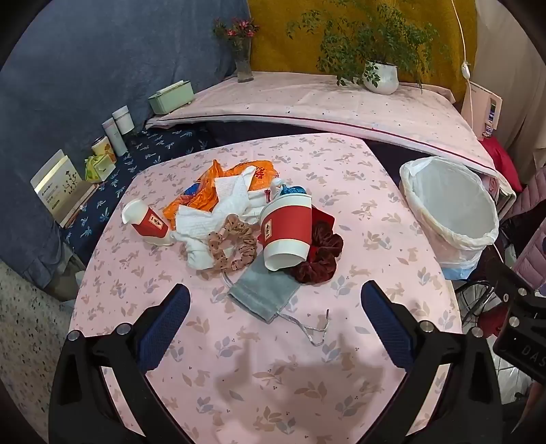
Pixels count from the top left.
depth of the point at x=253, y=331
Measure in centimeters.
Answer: About 22.7 cm.
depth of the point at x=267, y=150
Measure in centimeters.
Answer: About 48.4 cm.
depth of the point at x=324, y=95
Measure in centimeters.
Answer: About 65.0 cm.
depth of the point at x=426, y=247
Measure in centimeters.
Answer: About 25.7 cm.
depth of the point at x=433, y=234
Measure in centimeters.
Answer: About 27.3 cm.
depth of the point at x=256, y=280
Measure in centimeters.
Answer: About 26.4 cm.
